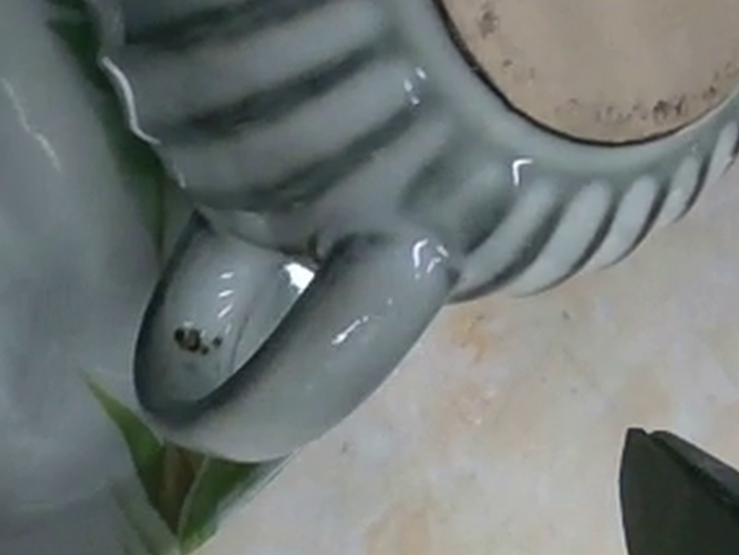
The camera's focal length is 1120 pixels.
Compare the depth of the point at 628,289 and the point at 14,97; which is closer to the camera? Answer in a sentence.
The point at 14,97 is closer to the camera.
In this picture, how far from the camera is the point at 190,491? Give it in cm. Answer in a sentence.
Its depth is about 18.6 cm.
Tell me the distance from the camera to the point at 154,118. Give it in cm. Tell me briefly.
14.2 cm, roughly.
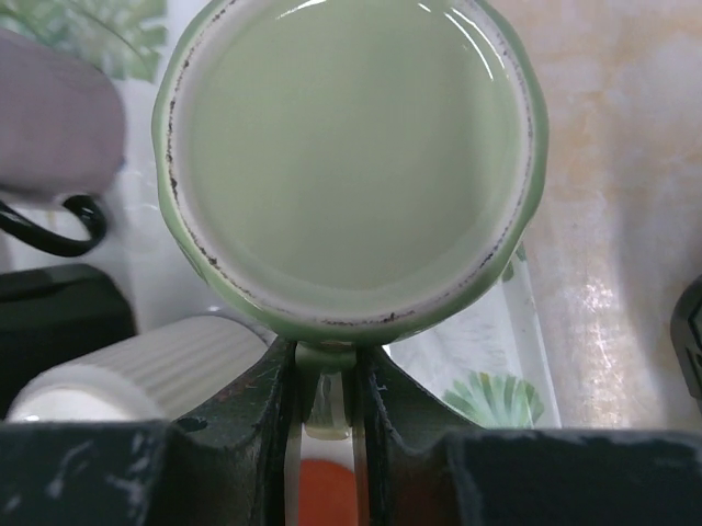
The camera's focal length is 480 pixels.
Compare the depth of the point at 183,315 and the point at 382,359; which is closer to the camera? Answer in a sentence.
The point at 382,359 is closer to the camera.
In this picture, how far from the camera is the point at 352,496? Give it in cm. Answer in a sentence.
Its depth is about 23.7 cm.
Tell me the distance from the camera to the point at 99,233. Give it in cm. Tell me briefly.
25.2 cm, roughly.
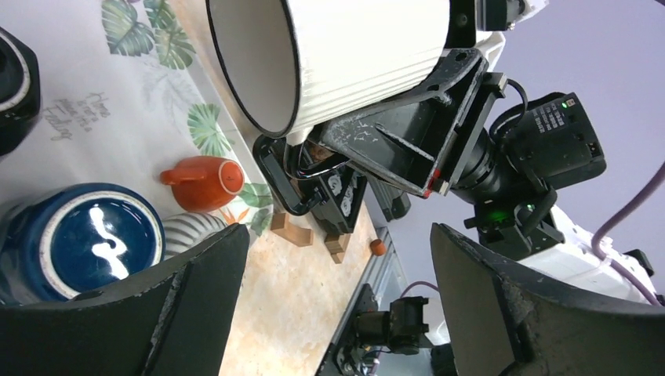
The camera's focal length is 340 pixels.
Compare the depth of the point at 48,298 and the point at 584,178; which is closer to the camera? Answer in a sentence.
The point at 48,298 is closer to the camera.
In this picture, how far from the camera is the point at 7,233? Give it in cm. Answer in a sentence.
Its depth is about 18.6 cm.
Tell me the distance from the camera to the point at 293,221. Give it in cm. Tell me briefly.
54.1 cm, roughly.
